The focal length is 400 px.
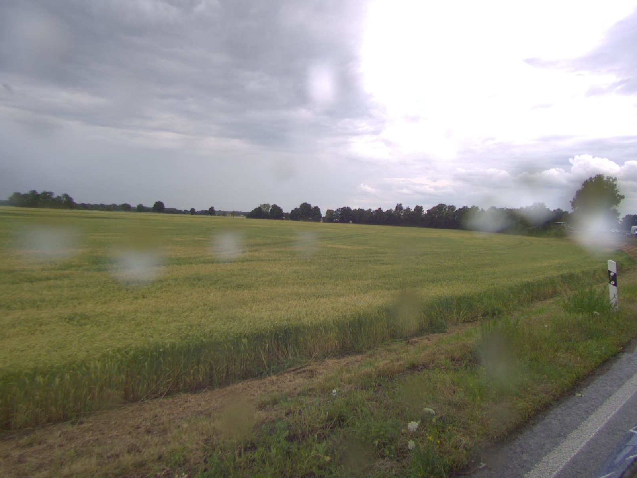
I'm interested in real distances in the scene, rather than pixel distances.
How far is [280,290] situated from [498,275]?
35.0 feet

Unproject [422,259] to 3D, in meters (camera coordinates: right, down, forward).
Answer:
(6.86, 1.27, 25.98)

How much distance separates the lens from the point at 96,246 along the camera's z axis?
83.1ft

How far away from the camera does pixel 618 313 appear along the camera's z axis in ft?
21.9

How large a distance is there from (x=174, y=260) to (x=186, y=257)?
2.36 metres

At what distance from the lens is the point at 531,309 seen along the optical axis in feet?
33.8

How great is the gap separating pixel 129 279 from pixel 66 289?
2.12 meters

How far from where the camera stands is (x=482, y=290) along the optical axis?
38.8 feet

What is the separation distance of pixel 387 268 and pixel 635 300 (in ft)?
33.8

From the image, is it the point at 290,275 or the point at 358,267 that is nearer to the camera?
the point at 290,275

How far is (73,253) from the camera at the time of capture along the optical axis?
67.3 ft

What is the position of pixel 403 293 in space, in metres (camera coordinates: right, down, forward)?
(2.50, 1.53, 11.48)

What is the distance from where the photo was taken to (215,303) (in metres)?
9.40

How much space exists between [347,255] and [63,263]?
49.8 ft

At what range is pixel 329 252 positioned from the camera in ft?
90.2

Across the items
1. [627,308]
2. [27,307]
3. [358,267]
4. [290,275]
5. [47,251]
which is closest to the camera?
[627,308]

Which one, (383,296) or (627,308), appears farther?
(383,296)

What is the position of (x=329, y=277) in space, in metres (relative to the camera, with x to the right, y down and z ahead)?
(0.45, 1.42, 14.96)

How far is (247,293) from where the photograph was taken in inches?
427

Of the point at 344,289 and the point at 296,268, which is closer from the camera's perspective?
the point at 344,289

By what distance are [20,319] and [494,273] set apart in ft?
55.7

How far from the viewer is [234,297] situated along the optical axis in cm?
1037

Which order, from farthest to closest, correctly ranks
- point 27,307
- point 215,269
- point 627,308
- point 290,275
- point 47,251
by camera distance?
1. point 47,251
2. point 215,269
3. point 290,275
4. point 27,307
5. point 627,308
